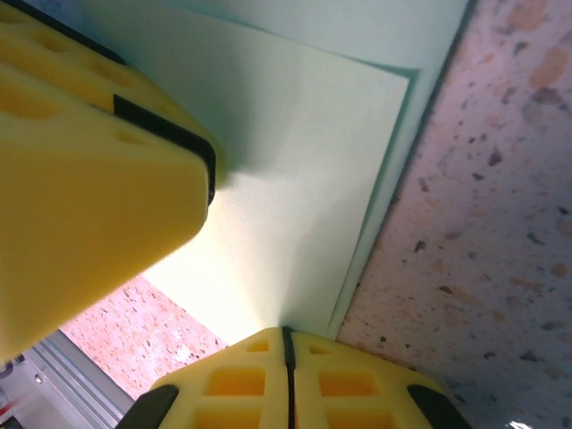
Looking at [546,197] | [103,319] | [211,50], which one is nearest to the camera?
[546,197]

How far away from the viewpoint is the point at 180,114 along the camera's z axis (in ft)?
0.254

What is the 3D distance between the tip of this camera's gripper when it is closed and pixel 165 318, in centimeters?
6.2

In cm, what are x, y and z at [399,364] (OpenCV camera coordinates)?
(2.4, 3.1, 7.5)

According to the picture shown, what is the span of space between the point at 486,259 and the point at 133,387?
19.7cm

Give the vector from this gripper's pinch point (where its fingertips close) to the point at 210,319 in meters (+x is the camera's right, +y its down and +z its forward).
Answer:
(-0.026, -0.002, 0.020)

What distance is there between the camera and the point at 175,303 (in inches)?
4.84

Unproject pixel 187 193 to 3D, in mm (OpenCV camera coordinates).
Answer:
(-17, -4, 60)

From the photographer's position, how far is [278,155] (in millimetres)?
71

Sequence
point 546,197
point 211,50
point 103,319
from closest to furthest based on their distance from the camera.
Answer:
point 546,197
point 211,50
point 103,319

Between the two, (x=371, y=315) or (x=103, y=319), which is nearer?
(x=371, y=315)

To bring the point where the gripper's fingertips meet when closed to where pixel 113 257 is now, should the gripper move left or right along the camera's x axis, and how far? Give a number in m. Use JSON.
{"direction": "left", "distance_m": 0.028}

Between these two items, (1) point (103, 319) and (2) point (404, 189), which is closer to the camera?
(2) point (404, 189)

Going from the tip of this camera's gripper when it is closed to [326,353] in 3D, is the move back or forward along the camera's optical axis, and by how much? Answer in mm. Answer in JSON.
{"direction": "back", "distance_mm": 17}

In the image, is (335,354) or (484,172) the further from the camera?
(335,354)

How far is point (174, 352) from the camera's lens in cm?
14.0

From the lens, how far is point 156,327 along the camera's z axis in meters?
0.140

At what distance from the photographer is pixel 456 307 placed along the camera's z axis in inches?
2.43

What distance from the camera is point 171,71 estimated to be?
7.9cm

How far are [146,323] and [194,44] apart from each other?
0.377 ft

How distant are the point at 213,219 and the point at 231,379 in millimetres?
40

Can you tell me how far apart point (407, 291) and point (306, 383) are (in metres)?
0.025

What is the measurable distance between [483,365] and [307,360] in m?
0.033

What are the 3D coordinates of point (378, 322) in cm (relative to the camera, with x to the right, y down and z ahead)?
(1.9, 2.2, 7.3)

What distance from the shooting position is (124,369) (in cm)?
18.7

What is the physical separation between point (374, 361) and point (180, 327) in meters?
0.081

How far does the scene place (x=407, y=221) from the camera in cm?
6.1
